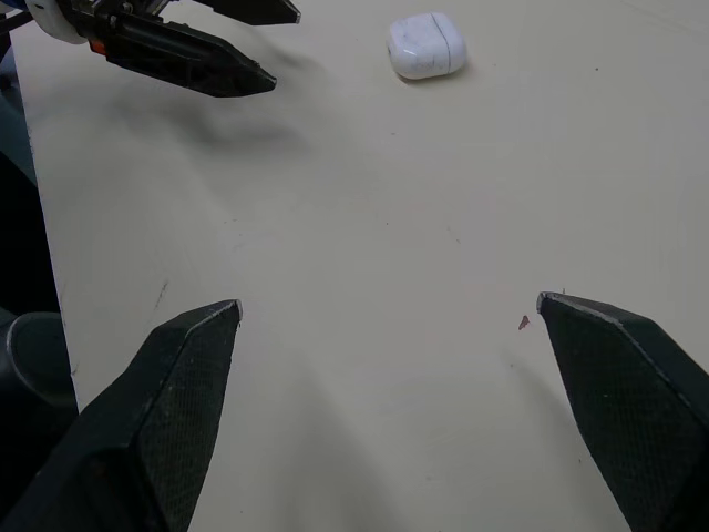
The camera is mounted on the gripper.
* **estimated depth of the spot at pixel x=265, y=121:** 9.9 inches
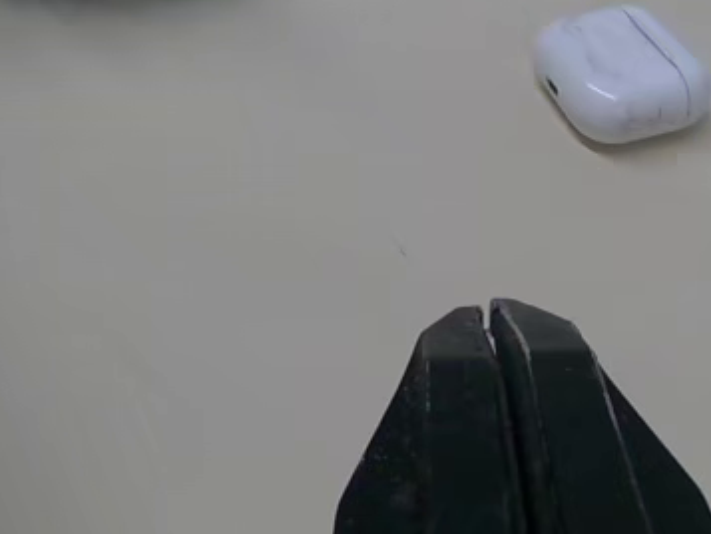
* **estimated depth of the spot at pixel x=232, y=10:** 10.7 inches
